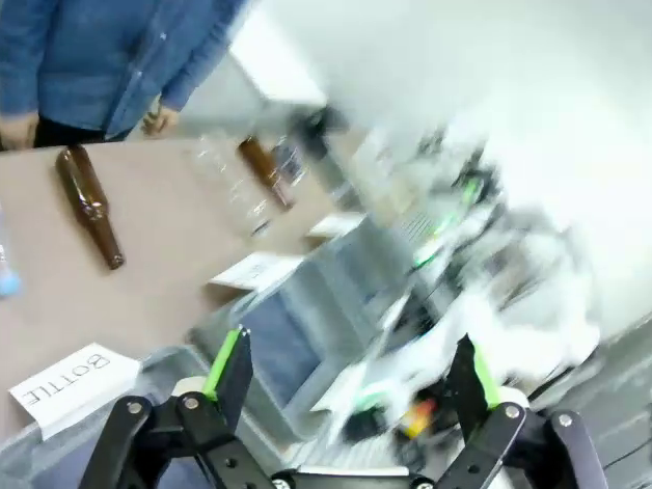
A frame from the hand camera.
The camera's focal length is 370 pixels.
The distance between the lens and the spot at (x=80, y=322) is 41.7 centimeters.
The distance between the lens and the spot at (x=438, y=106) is 211.6 centimeters.
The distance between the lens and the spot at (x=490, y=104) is 201.1 centimeters.
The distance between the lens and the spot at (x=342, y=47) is 219.6 centimeters.
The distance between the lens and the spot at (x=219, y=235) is 78.1 centimeters.
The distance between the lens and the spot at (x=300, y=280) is 81.1 centimeters.
